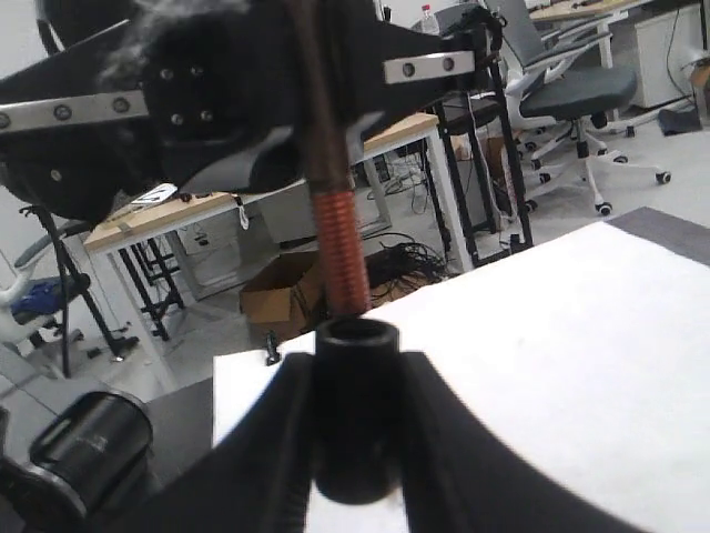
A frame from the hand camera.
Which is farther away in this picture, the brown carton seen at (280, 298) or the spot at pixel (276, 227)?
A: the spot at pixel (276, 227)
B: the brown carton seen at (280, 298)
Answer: A
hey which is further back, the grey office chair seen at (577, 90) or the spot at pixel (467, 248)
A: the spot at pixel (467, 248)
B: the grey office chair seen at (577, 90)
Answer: B
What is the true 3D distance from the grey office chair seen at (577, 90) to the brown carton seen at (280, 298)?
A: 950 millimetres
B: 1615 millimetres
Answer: B
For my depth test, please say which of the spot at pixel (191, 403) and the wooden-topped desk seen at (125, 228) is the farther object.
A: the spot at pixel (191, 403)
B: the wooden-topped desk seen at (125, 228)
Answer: B
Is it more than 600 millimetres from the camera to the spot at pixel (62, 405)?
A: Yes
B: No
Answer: B
